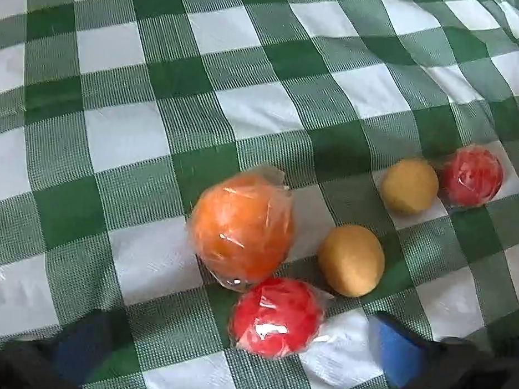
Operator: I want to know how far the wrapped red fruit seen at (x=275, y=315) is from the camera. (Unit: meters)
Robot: Around 0.14 meters
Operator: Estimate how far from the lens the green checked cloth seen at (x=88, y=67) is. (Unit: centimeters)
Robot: Around 18 centimeters
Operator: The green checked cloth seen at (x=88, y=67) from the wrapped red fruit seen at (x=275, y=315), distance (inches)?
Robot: Around 6 inches
